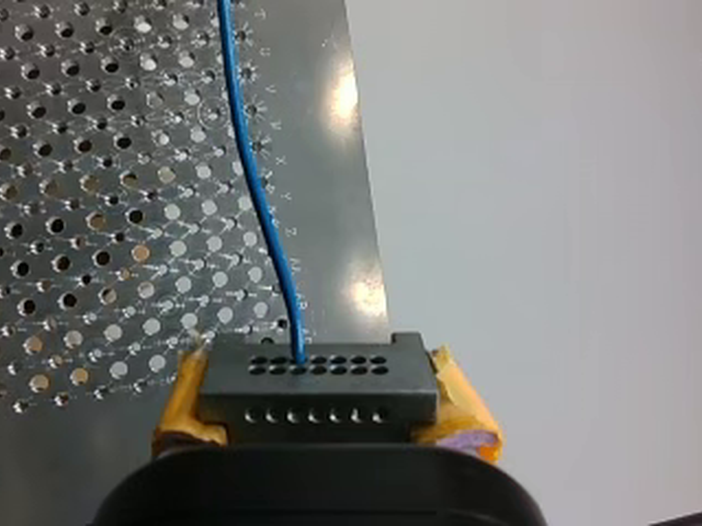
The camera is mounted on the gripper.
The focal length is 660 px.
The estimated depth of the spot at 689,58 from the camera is 0.45 meters.
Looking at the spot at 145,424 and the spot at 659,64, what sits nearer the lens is the spot at 145,424.
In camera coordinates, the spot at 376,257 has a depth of 0.38 meters.
